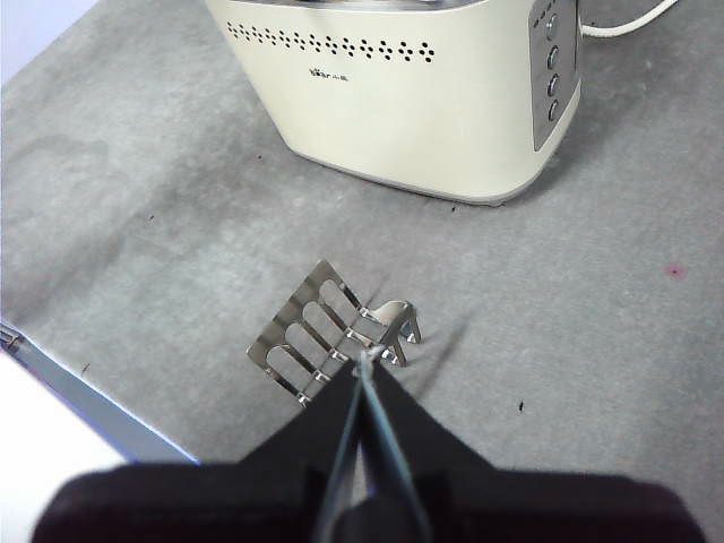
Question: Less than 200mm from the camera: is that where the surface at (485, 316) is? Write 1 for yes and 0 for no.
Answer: 0

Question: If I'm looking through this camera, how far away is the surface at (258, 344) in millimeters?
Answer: 327mm.

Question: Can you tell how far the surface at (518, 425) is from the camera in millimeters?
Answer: 305mm.

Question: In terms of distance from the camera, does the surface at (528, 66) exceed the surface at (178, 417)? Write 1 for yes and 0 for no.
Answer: 0

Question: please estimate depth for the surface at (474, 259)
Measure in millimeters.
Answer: 374mm.

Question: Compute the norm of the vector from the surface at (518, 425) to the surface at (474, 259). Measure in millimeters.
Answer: 123mm.

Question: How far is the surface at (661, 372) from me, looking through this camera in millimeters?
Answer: 298mm.

